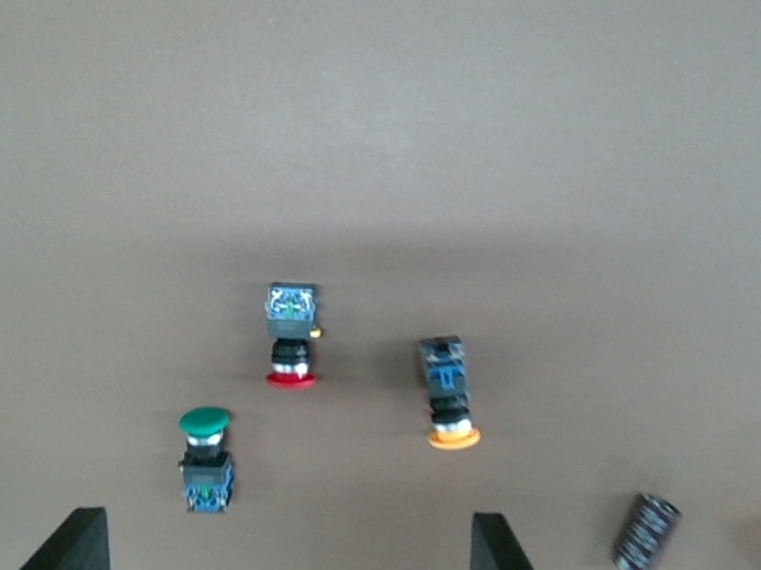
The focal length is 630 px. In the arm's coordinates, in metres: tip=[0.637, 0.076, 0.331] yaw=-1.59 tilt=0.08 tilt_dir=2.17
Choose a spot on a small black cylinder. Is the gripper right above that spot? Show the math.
Small black cylinder: at (645, 535)
Where the gripper would land: (346, 309)
Gap right in the picture: about 0.235 m
Gap up in the picture: about -0.177 m
Picture right, in the arm's axes = (cos(yaw), sin(yaw)) = (cos(-1.59), sin(-1.59)) = (-0.019, -1.000)
Picture up, in the arm's axes = (-sin(yaw), cos(yaw)) = (1.000, -0.019)
Move = gap right * picture right + gap up * picture up = 0.235 * (-0.019, -1.000) + (-0.177) * (1.000, -0.019) = (-0.181, -0.232) m
Target = tip + move = (0.637, 0.076) + (-0.181, -0.232) = (0.456, -0.156) m
Distance to move = sqrt((-0.181)^2 + (-0.232)^2) = 0.294 m
Lined up (within 0.02 m)? 0.294 >= 0.02, so no
